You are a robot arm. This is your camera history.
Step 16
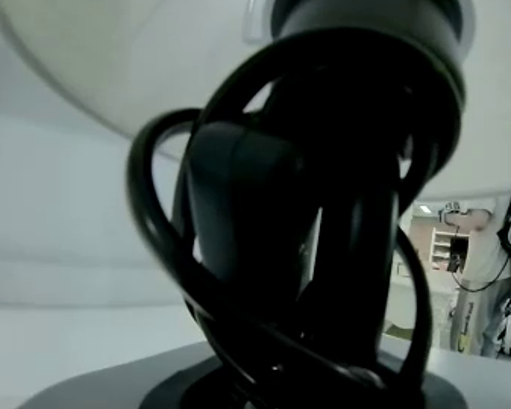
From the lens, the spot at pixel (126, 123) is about 38.5 cm away.
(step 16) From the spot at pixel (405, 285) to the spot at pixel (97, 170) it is 123.3 cm.
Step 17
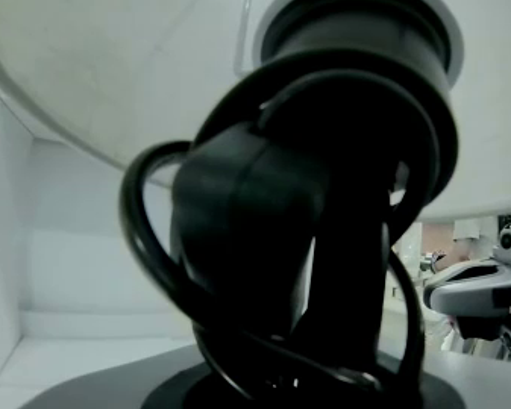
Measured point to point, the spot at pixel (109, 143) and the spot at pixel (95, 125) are 10.1 cm apart.
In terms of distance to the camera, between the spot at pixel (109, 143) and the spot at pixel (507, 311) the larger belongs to the spot at pixel (109, 143).
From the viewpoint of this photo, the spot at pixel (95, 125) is 42.7 cm away.
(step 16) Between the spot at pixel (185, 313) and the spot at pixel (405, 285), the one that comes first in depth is the spot at pixel (185, 313).
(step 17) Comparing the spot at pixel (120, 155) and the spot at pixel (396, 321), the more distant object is the spot at pixel (396, 321).
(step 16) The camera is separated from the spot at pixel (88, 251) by 35.0 cm.
